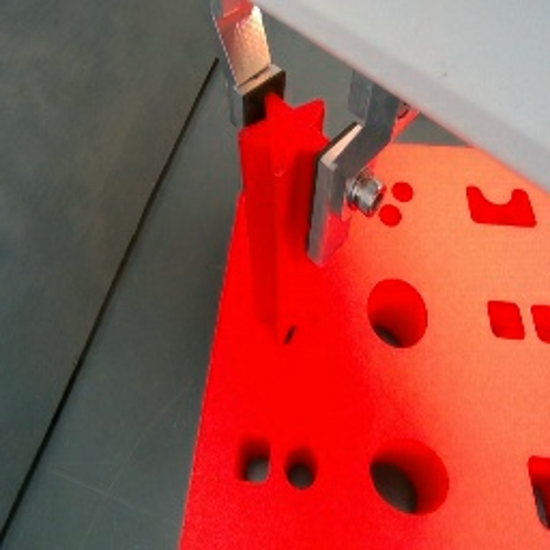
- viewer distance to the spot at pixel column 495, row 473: 16 cm
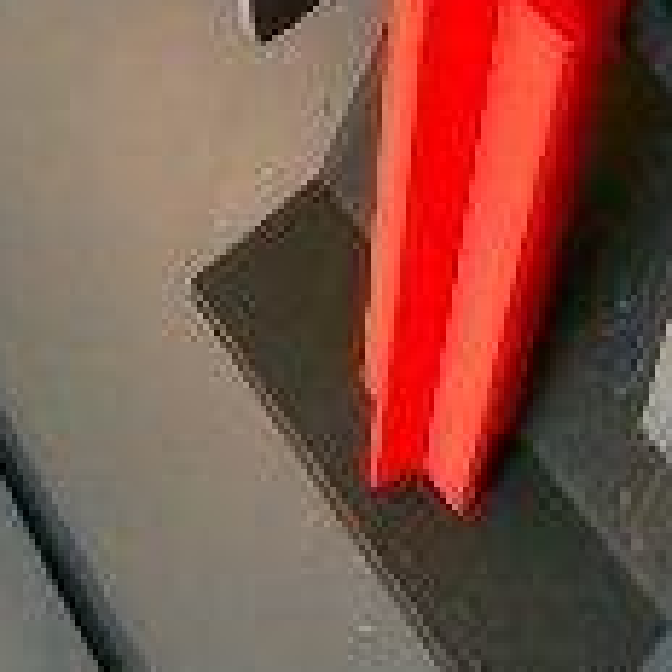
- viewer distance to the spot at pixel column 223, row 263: 23 cm
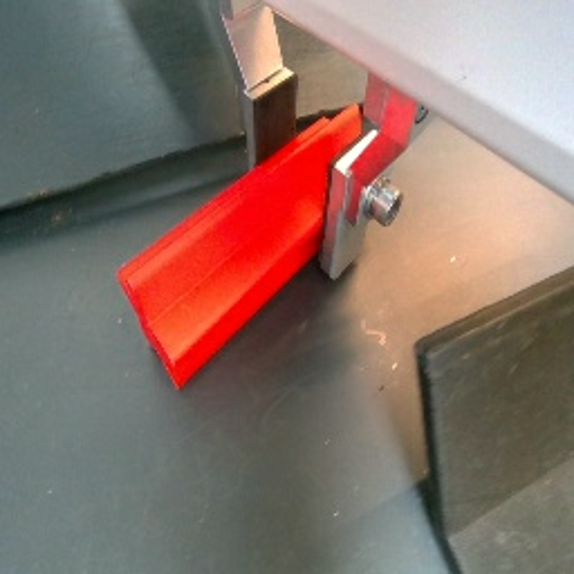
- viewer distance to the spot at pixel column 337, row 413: 12 cm
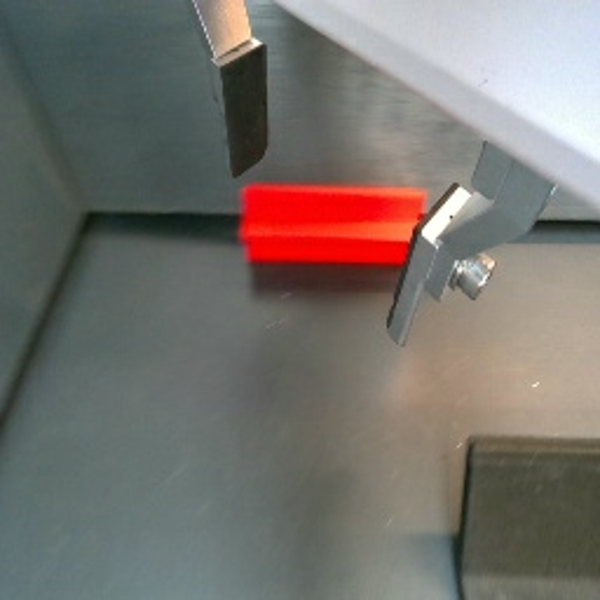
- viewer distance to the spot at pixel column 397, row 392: 18 cm
